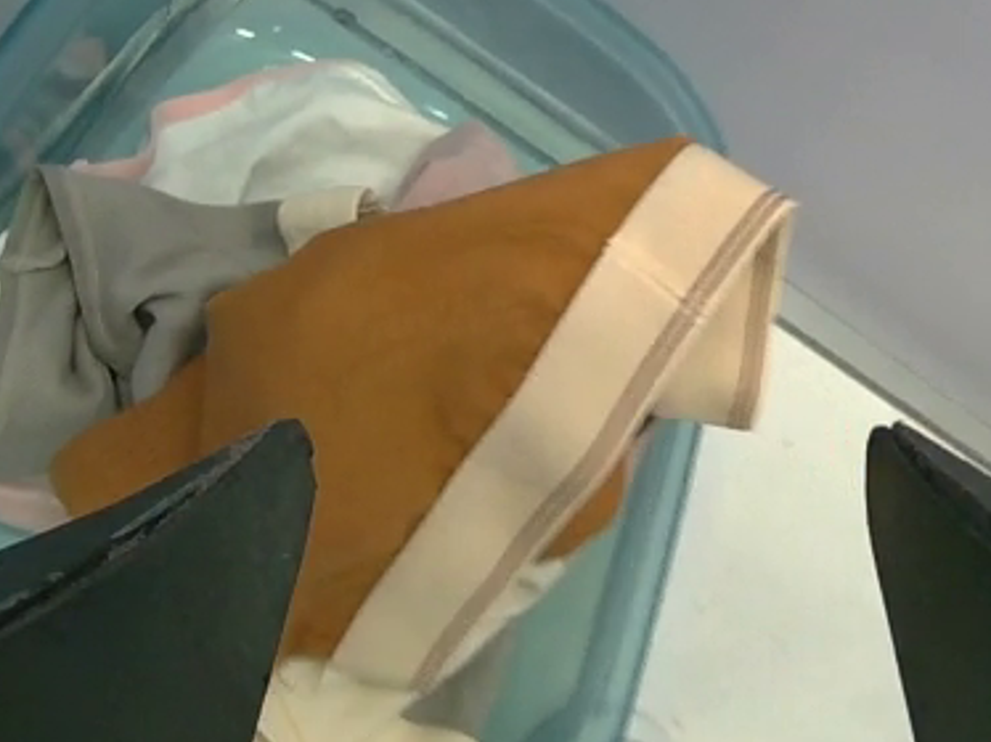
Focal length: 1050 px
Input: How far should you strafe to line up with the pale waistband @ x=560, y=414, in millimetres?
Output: left by 15 millimetres
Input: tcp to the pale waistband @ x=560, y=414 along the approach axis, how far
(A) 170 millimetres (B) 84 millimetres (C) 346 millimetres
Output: B
